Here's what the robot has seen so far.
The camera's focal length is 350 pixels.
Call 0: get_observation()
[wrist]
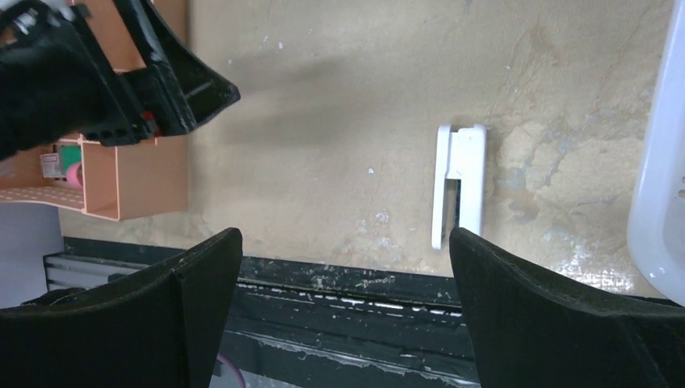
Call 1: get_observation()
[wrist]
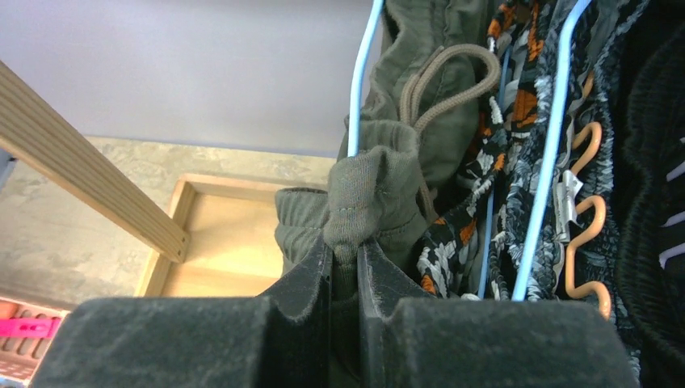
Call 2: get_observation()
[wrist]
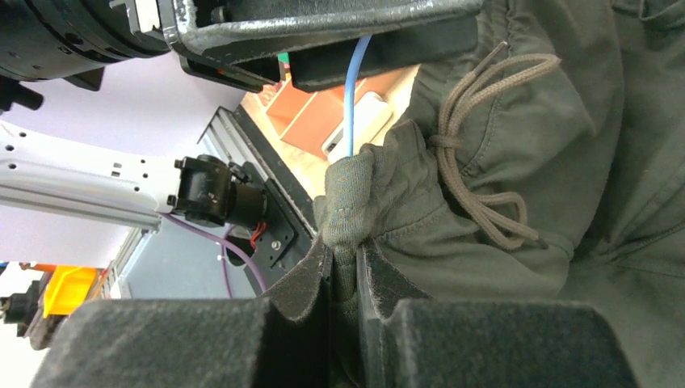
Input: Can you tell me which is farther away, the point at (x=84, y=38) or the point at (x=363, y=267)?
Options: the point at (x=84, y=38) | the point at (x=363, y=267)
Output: the point at (x=84, y=38)
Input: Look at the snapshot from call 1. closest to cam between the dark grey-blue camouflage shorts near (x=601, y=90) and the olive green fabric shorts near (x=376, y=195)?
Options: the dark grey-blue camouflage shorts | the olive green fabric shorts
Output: the olive green fabric shorts
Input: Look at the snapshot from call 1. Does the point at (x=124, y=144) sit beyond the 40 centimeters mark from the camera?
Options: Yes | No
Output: Yes
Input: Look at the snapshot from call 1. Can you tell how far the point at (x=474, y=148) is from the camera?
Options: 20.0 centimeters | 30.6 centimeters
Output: 20.0 centimeters
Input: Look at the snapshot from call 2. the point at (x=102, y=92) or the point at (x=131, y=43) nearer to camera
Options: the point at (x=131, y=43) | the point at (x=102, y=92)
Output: the point at (x=131, y=43)
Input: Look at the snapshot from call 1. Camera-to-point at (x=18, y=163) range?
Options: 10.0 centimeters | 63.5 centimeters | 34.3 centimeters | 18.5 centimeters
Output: 63.5 centimeters
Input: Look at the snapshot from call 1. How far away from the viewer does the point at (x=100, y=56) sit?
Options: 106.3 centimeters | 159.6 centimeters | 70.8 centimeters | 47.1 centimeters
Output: 47.1 centimeters
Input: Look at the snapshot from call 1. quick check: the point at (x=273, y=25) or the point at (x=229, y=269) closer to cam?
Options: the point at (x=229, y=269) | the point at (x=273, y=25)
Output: the point at (x=273, y=25)
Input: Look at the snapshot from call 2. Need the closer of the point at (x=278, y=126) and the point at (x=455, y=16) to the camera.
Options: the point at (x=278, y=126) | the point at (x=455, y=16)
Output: the point at (x=455, y=16)
